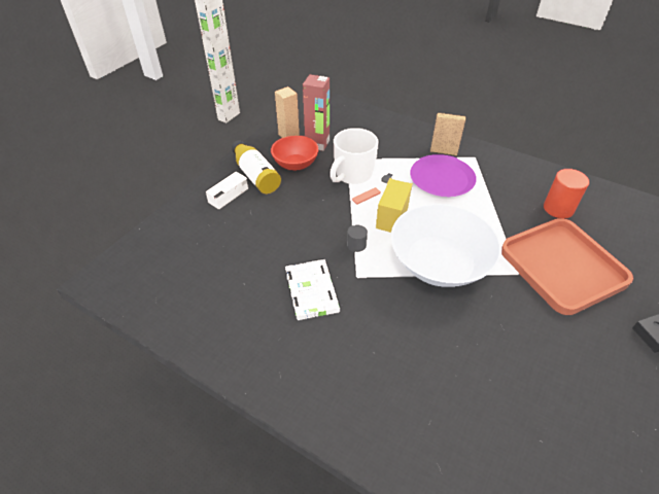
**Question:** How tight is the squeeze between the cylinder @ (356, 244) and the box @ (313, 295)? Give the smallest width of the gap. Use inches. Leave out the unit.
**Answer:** 2.2

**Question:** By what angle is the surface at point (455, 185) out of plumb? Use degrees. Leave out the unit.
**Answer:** 90

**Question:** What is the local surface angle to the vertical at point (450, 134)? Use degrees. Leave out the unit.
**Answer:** 0

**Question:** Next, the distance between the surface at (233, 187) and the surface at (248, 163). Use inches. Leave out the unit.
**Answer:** 2.5

